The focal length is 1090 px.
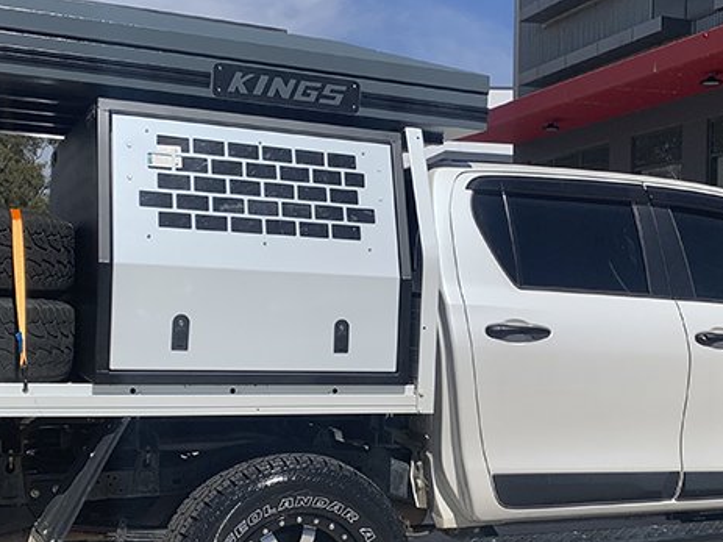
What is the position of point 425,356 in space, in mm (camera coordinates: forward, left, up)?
(4205, -249, -333)

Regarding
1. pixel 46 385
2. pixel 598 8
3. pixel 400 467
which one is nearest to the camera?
pixel 46 385

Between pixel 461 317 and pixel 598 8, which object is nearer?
pixel 461 317

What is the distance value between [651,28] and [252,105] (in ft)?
61.6

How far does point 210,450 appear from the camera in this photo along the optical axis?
427 centimetres

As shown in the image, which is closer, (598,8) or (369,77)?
(369,77)

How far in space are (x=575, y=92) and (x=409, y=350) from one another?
14794 mm

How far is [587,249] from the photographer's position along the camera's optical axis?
4650mm

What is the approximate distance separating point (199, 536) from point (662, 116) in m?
16.8

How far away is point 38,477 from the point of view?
14.2ft

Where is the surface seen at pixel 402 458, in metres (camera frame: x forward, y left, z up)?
(4.54, -0.17, -0.79)

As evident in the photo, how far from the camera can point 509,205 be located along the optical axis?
4.56 m

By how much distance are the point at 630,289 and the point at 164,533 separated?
7.11ft

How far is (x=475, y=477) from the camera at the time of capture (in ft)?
14.0

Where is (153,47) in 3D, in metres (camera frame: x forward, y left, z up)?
(4.01, 0.74, 0.80)

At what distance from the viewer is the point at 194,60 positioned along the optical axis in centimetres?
405

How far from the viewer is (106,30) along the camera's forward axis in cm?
396

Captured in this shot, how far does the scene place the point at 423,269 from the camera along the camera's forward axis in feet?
13.8

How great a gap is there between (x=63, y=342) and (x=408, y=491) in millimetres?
1507

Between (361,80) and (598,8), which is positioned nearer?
(361,80)

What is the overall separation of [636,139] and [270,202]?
17054mm

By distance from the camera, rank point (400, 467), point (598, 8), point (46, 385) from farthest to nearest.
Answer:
1. point (598, 8)
2. point (400, 467)
3. point (46, 385)

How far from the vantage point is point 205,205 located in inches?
156
